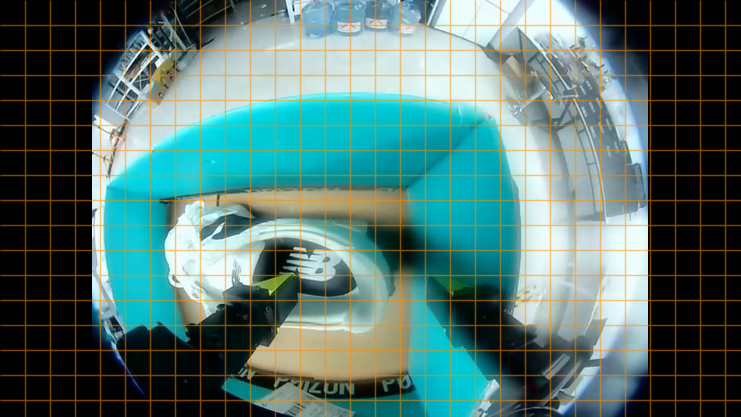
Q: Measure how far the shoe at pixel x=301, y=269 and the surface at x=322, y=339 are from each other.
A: Between the shoe at pixel x=301, y=269 and the surface at x=322, y=339, the distance is 11.3cm.
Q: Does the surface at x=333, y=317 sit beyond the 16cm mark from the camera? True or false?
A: false
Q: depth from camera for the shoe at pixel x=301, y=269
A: The depth of the shoe at pixel x=301, y=269 is 15.3cm.
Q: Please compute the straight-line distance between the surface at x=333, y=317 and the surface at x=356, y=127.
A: The surface at x=356, y=127 lies at a distance from the surface at x=333, y=317 of about 11.7cm.
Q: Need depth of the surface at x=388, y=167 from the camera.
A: The camera depth at the surface at x=388, y=167 is 13.5cm.
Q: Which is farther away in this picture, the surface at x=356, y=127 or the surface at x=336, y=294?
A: Out of the surface at x=356, y=127 and the surface at x=336, y=294, the one further from the camera is the surface at x=336, y=294.
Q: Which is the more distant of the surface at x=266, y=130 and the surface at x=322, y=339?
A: In terms of distance to the camera, between the surface at x=266, y=130 and the surface at x=322, y=339 the larger belongs to the surface at x=322, y=339.
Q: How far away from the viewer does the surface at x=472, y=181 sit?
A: From where the picture was taken, the surface at x=472, y=181 is about 9.0cm away.
